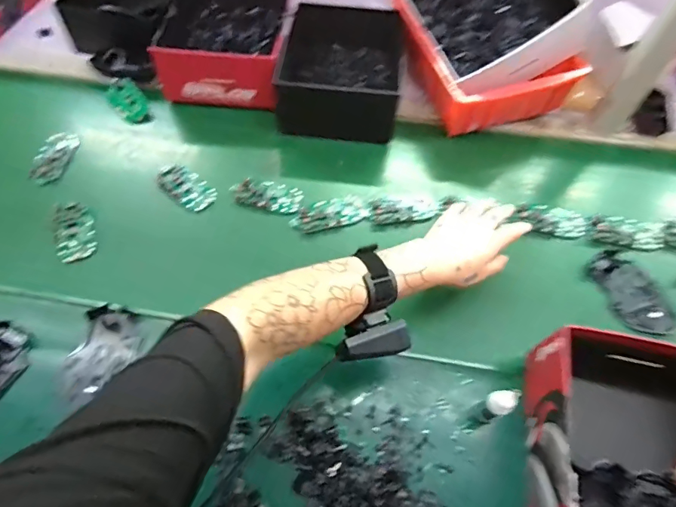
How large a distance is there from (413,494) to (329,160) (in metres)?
0.46

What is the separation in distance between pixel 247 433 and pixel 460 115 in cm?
52.3

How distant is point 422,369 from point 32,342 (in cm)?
44.5

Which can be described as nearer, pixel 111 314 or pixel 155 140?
pixel 111 314

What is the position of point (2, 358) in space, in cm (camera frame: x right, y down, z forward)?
(-36.7, 11.5, 45.3)

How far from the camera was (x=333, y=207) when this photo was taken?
0.60m

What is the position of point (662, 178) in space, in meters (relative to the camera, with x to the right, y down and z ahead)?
(0.879, -0.204, 1.206)

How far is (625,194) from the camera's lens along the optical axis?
1267mm

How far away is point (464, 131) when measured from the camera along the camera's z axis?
68.3 cm

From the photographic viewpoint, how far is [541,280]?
585 millimetres

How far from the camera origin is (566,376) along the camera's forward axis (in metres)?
0.40

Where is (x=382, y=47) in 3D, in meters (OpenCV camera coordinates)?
(0.082, -0.388, 0.810)

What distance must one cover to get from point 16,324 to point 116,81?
428mm

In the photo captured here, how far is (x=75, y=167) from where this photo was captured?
0.63m

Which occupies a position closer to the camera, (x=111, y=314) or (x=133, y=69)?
(x=111, y=314)

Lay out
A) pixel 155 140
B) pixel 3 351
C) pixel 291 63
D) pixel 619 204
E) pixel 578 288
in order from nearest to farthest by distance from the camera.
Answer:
pixel 3 351 → pixel 578 288 → pixel 155 140 → pixel 291 63 → pixel 619 204

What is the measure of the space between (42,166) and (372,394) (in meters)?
0.56

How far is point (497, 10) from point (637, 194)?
88.4 centimetres

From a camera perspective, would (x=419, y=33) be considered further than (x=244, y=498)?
Yes

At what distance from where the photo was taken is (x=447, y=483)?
1.414 feet

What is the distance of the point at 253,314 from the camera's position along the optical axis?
0.33m

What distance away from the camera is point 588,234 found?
1.962 ft

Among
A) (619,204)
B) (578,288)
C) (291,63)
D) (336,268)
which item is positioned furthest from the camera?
(619,204)
